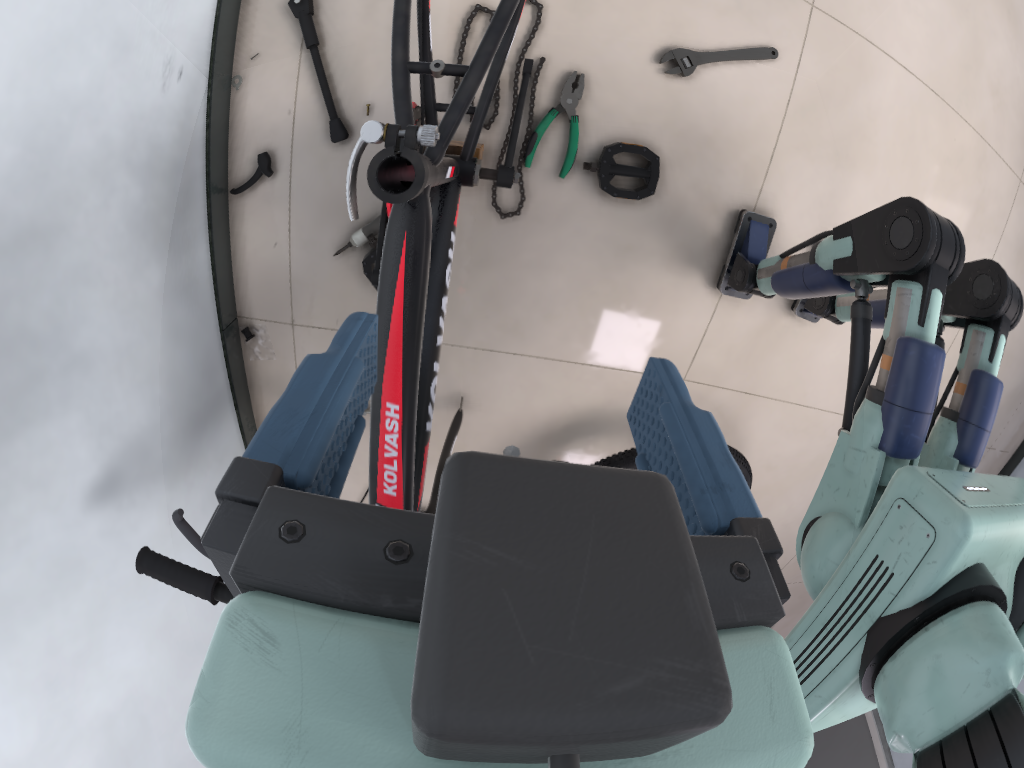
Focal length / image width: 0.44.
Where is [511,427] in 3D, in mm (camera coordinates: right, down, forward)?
(-1, 92, 947)

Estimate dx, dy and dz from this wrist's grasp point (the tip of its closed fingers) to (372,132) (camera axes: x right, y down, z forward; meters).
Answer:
(-0.096, -0.168, 0.108)

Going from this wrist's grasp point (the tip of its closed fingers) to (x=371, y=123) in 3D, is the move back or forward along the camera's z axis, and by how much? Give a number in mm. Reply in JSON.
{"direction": "forward", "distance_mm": 105}

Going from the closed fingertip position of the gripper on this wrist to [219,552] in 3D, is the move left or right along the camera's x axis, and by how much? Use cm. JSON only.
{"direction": "left", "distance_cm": 5.4}

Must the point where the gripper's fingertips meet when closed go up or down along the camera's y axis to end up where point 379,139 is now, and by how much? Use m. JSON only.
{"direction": "up", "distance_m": 0.163}

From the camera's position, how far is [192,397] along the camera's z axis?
0.674 m

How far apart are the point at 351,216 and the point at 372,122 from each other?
0.070 metres

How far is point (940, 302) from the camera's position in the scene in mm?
304

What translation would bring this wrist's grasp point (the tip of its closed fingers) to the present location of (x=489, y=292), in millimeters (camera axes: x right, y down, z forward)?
(-39, -153, 612)

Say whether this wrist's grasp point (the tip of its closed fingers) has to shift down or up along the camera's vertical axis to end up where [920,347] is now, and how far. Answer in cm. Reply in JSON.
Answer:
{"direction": "up", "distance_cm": 3.0}

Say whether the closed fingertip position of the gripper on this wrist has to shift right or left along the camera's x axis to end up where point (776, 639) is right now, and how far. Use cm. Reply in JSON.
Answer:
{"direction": "right", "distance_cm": 4.6}

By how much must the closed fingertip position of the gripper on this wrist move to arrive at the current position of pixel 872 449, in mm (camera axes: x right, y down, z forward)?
(367, 72, 193)

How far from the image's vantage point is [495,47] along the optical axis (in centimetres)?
32.8

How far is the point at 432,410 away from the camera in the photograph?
0.562m

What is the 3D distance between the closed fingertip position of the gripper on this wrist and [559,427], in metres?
0.801

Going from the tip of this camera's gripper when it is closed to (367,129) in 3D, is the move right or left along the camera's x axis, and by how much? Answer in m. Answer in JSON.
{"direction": "left", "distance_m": 0.099}

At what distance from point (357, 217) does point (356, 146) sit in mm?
54

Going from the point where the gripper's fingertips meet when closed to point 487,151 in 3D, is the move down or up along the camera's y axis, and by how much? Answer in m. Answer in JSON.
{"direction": "up", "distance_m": 0.353}

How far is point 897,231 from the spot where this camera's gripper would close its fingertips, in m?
0.455
